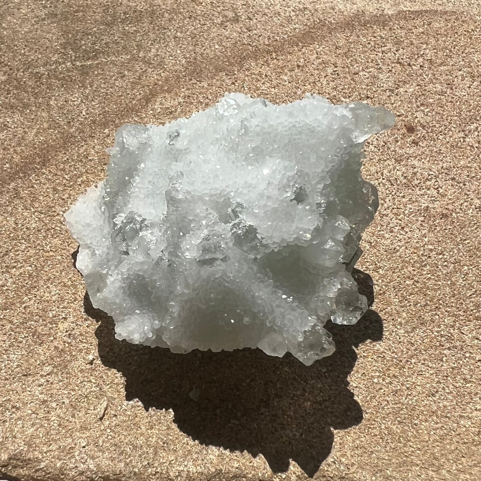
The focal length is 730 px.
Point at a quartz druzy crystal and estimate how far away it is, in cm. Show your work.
Pixel: (233, 225)
Edges: (86, 283), (392, 124)
Span in pixels = √((392 − 86)² + (283 − 124)²) = 345 px
True span ≈ 8.3 cm
Distance from the camera = focal length × true span ÷ span in pixels = 730 × 8.3 ÷ 345 = 17.6 cm
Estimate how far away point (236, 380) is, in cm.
20.1
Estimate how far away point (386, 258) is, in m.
0.221
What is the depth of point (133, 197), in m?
0.185
